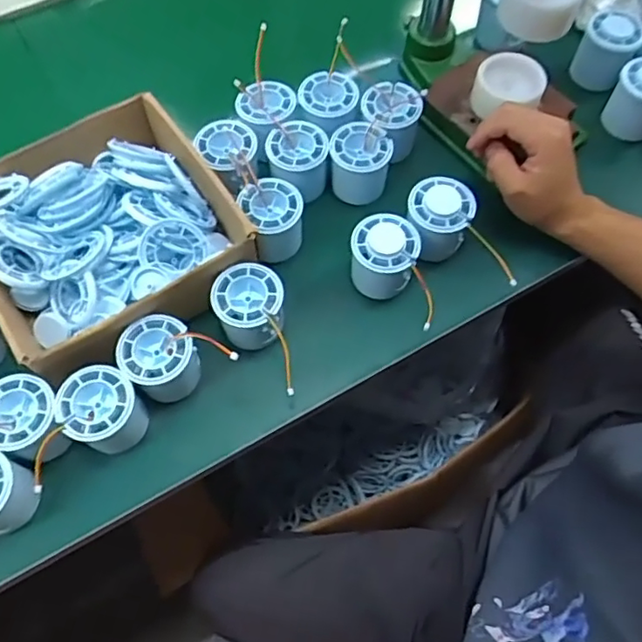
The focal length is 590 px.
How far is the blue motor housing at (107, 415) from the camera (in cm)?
44.5
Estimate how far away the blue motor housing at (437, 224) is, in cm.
51.1
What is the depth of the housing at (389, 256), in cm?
50.2
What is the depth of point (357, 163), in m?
0.52
